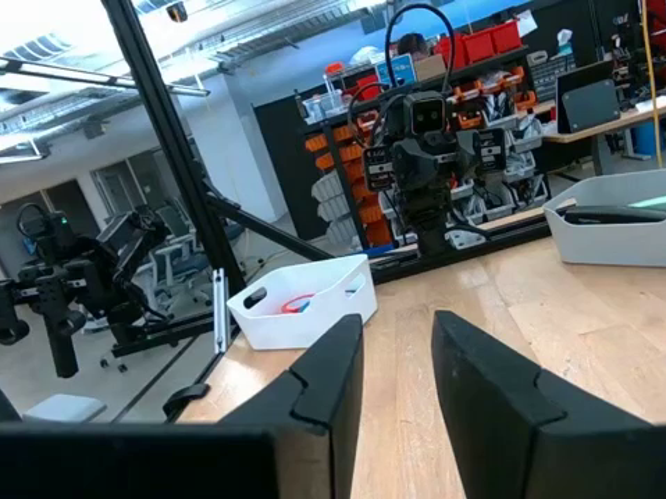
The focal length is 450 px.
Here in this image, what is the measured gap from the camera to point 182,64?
4.994m

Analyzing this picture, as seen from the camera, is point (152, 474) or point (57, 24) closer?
point (152, 474)

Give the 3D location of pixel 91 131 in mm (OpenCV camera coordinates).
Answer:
(-2579, -1261, 4912)

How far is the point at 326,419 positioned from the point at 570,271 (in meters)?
0.599

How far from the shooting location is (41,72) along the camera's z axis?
386.7 centimetres

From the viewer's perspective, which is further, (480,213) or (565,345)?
(480,213)

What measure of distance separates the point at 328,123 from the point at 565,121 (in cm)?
133.8

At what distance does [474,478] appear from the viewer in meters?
0.077

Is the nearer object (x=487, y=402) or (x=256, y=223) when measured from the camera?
(x=487, y=402)

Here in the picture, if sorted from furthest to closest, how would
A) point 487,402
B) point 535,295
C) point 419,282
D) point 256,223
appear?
point 256,223
point 419,282
point 535,295
point 487,402

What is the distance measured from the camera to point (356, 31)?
16.604 ft

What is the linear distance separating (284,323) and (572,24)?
506.6cm

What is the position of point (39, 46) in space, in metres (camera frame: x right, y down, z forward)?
(-2.355, -1.631, 3.711)

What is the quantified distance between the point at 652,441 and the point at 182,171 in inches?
31.09

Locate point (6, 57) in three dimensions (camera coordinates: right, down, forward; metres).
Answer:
(-2.544, -1.496, 3.610)

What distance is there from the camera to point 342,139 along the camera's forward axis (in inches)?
111.90

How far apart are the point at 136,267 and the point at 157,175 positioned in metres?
4.557

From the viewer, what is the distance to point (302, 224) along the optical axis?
4664 millimetres

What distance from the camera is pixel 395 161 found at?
56.1 cm

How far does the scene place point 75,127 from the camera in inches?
191.06

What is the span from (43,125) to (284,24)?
8.916 ft

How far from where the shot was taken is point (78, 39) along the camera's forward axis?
12.555 feet

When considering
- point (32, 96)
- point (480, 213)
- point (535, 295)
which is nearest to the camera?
point (535, 295)
